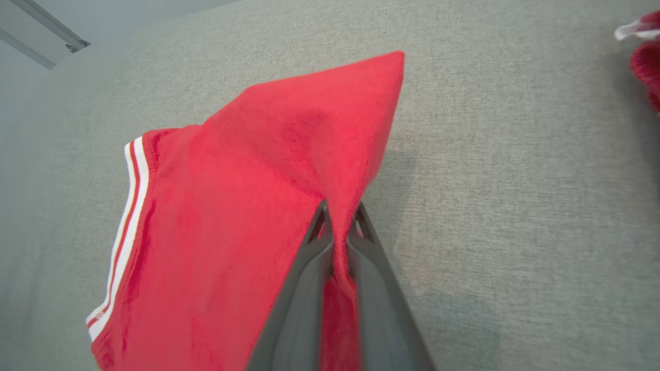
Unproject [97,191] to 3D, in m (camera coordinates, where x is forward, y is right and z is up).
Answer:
(0.243, -0.229, -0.007)

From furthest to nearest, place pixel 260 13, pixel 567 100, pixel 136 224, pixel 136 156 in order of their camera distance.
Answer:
pixel 260 13
pixel 136 156
pixel 136 224
pixel 567 100

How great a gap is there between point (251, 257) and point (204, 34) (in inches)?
11.31

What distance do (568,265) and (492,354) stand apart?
5.9 centimetres

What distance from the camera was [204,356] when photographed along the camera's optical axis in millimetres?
154

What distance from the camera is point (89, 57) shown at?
0.39m

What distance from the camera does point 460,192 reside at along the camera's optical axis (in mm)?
149

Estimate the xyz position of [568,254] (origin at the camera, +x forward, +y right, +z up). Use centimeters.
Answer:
(12.5, 12.2, -3.6)

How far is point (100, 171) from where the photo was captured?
25.2 centimetres

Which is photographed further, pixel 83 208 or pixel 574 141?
pixel 83 208

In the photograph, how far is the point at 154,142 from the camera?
0.23m

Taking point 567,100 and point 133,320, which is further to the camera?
point 133,320

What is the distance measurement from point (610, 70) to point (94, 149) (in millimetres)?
453

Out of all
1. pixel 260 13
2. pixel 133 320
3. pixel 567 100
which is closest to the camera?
pixel 567 100

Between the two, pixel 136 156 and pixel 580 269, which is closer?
pixel 580 269

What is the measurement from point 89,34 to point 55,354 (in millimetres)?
1012

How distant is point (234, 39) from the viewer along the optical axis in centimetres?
27.3

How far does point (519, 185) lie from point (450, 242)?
2.01 inches

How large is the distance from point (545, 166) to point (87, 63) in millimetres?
584

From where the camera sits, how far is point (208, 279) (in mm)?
170

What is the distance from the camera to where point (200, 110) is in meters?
0.24

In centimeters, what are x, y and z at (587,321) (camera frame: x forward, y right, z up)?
(11.5, 12.3, -6.6)

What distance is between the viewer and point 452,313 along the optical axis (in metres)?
0.13
